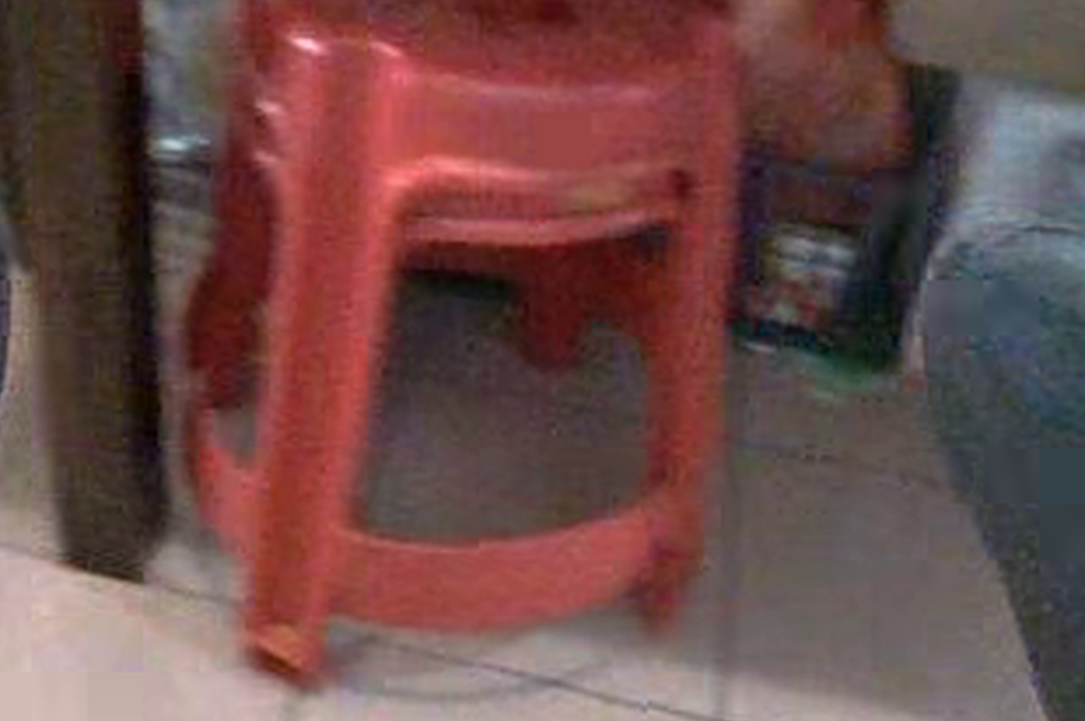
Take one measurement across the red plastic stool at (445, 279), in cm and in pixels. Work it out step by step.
True span ≈ 35.7 cm
Edge pixels: (209, 263), (726, 300)
Span in the image = √((726 - 209)² + (300 - 263)²) = 518 px
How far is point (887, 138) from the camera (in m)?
1.180
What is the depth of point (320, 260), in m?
0.795
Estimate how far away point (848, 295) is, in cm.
122.5
